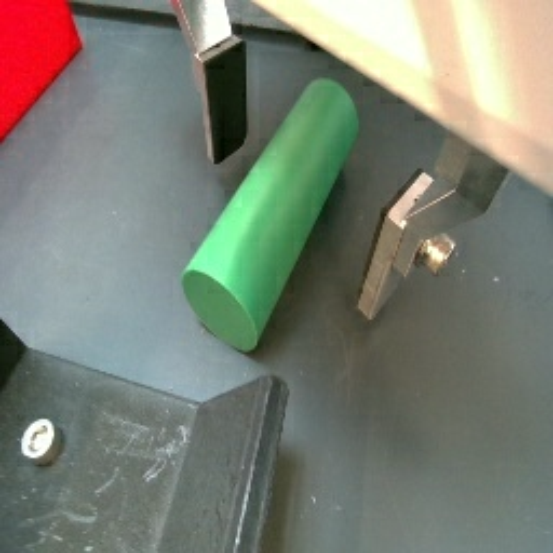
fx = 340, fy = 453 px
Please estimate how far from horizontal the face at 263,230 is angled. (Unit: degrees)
24°
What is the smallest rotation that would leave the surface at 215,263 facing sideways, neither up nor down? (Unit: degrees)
86°
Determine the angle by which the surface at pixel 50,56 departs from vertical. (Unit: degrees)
1°
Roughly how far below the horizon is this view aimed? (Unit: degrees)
52°
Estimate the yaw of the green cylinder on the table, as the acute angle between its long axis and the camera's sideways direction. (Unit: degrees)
61°
